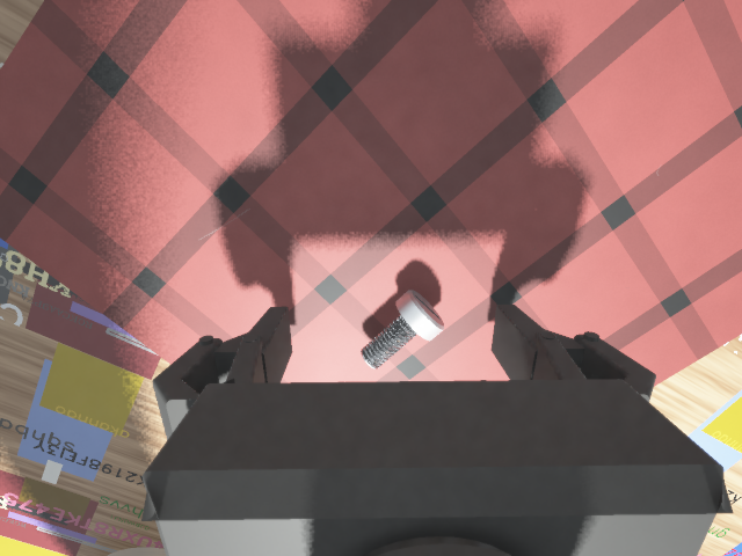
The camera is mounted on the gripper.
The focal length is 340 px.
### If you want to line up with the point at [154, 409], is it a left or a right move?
left

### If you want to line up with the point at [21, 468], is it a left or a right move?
left

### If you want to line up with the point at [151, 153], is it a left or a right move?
left

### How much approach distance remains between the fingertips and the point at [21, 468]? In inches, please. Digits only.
0.5

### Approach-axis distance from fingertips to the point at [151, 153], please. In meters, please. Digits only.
0.009

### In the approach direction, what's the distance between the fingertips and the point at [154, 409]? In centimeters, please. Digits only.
1.3

